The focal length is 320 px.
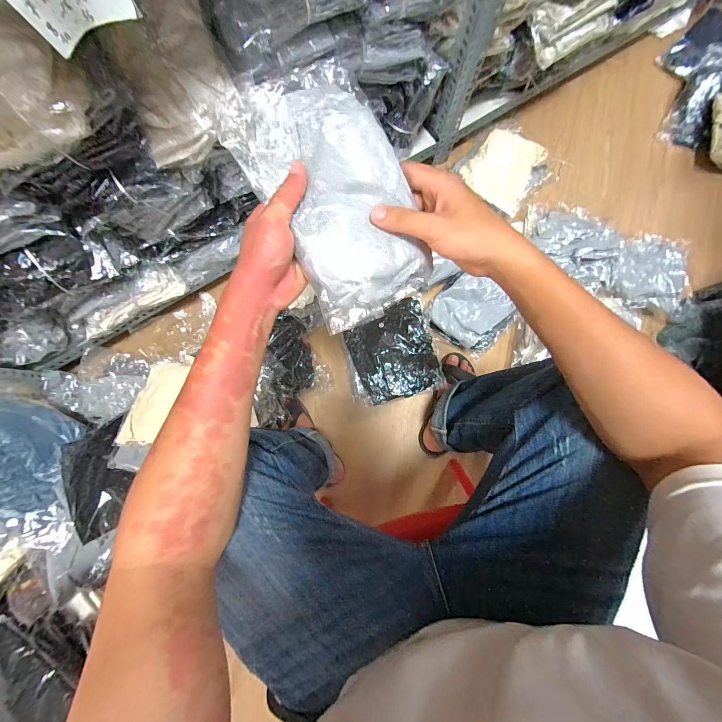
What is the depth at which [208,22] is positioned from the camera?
0.510 metres

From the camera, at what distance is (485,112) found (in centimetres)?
87.0

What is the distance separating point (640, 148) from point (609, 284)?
0.470m

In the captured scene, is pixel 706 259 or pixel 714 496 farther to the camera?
pixel 706 259

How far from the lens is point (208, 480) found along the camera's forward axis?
0.904 ft

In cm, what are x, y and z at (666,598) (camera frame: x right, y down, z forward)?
(20.3, 15.7, 21.1)

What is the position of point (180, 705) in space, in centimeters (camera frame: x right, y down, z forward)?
(-10.5, 20.1, 18.6)

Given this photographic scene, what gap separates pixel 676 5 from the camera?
0.901 m

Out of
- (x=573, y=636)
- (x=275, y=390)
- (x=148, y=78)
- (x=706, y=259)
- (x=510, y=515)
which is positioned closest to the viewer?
(x=573, y=636)

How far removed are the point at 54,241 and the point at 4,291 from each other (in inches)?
5.26

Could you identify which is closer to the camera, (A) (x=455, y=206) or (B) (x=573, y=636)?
(B) (x=573, y=636)

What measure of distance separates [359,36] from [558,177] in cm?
66.6

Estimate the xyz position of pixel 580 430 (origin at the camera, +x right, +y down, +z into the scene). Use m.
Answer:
(0.238, 0.075, 0.346)

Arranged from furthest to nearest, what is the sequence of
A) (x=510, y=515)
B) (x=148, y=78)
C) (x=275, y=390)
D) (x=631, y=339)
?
1. (x=275, y=390)
2. (x=148, y=78)
3. (x=510, y=515)
4. (x=631, y=339)

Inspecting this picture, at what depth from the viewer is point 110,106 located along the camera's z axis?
0.460 metres

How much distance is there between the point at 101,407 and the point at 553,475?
37.93 inches

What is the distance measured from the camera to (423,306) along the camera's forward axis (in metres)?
0.820

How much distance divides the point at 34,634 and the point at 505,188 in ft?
4.443

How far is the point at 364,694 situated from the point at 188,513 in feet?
0.616

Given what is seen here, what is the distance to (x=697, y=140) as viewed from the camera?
0.912 metres

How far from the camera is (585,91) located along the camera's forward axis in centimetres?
97.2

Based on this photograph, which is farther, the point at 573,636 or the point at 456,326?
the point at 456,326

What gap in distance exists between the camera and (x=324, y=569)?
0.353 metres
